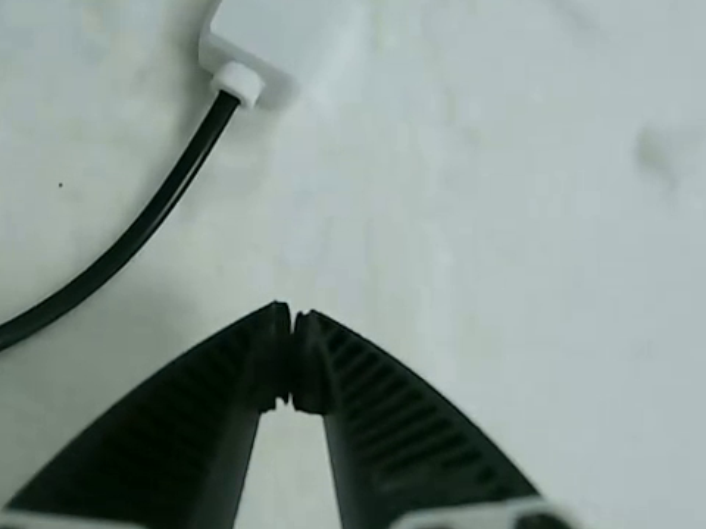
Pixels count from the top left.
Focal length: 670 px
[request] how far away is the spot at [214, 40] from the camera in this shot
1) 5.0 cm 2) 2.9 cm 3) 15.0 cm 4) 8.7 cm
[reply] 3
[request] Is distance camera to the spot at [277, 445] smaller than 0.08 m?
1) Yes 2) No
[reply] 2
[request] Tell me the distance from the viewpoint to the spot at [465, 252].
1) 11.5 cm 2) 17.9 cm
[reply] 2
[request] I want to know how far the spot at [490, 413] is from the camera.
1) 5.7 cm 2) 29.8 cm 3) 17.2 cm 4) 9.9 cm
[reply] 3
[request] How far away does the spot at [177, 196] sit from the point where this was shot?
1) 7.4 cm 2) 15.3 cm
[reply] 2
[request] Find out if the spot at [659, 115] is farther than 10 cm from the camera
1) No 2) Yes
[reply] 2
